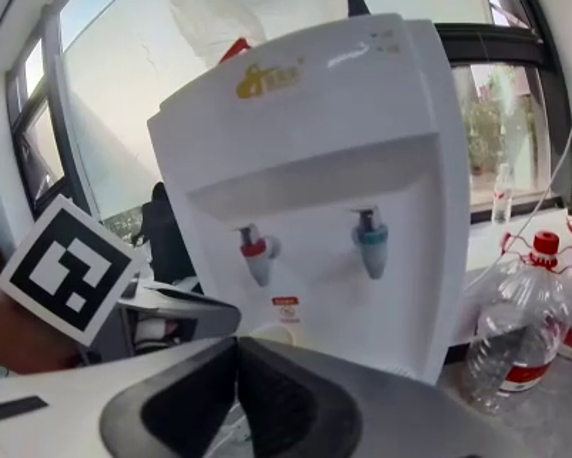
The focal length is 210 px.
checking depth order, the spot at [363, 120] or the dispenser @ [330, 193] nearer the camera? Use a full sentence. In the comparison between the spot at [363, 120] and the dispenser @ [330, 193], the closer to the camera is the spot at [363, 120].
which is nearer, the spot at [368, 347] or the spot at [190, 174]
Use a full sentence. Weighing the spot at [368, 347] against the spot at [190, 174] for camera distance, the nearer is the spot at [190, 174].
distance from camera to the spot at [227, 330]? Measure in centimetres. Use a full sentence. The camera sees the spot at [227, 330] at a depth of 18.6 cm.
How do the spot at [86, 184] and the spot at [334, 103] compare, which is closer to the camera? Use a full sentence. The spot at [86, 184] and the spot at [334, 103] differ in depth, and the closer of them is the spot at [334, 103].
How far into the scene is the spot at [246, 203], counting from the camera? Measure in centimetres. Use a full sentence. The spot at [246, 203] appears at a camera distance of 22.7 cm.
